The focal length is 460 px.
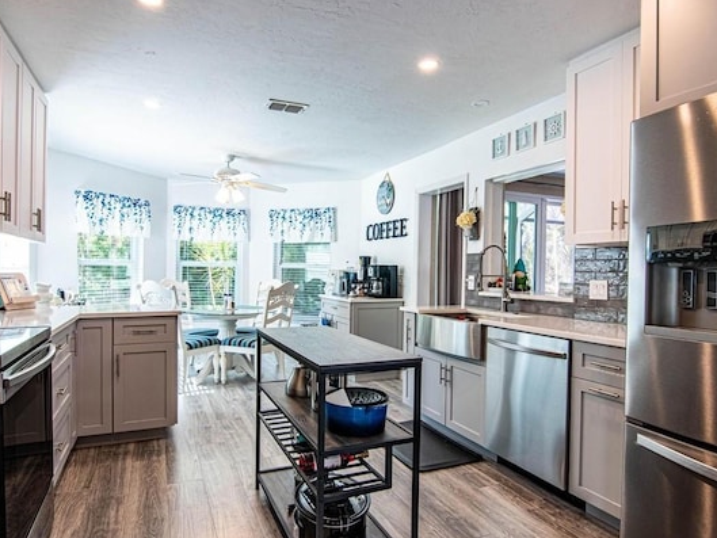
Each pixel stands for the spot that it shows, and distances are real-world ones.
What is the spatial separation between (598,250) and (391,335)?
2756mm

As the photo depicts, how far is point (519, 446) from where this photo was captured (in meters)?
2.65

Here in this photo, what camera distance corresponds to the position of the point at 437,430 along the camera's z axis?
11.5ft

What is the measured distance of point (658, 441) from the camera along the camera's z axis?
1536 mm

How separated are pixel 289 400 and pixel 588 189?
203 centimetres

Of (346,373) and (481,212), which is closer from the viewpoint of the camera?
(346,373)

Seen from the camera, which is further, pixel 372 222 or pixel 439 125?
pixel 372 222

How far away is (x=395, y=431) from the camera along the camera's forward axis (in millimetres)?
1863

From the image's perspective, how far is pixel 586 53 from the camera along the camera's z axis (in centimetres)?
259

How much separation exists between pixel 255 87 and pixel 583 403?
9.10 ft

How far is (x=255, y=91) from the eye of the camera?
3233 mm

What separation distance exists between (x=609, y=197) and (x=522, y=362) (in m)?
1.03

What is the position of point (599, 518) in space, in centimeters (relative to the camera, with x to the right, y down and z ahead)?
(118, 122, 225)

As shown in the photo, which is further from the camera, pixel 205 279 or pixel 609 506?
pixel 205 279

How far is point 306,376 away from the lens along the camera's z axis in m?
2.23

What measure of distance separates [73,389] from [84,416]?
0.22 metres

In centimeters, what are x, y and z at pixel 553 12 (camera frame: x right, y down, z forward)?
(92, -121, 220)

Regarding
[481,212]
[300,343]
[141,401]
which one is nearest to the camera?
[300,343]

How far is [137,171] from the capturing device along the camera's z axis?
596 cm

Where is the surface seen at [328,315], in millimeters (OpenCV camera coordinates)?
(-362, 560, 5599)

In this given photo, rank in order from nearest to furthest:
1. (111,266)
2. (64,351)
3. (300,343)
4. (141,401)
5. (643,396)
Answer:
(643,396), (300,343), (64,351), (141,401), (111,266)

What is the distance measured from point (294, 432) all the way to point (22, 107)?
2.57 meters

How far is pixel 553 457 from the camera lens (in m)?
2.42
